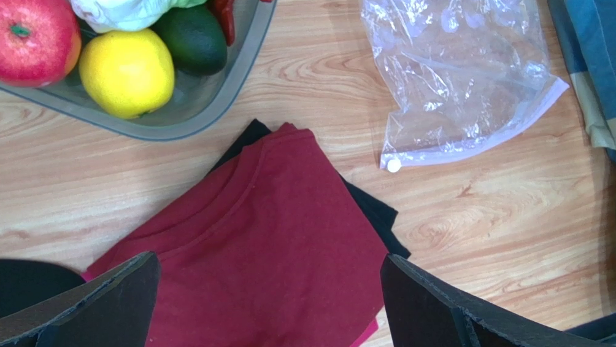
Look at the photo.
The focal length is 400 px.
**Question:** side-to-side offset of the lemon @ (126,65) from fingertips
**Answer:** left by 12.0 cm

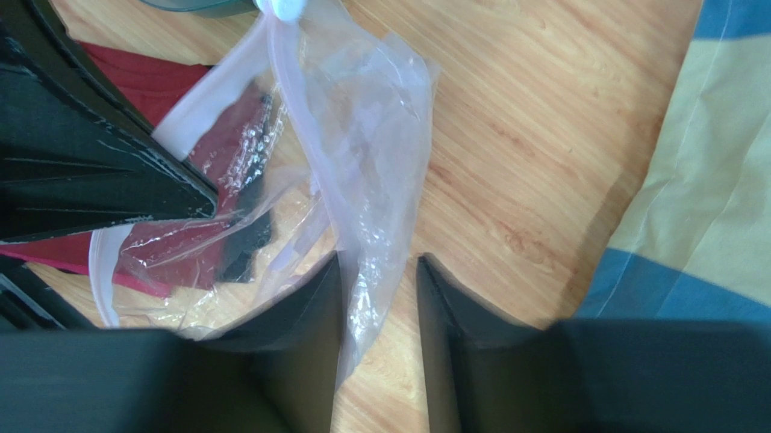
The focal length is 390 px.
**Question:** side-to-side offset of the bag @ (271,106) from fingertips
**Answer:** left by 11.2 cm

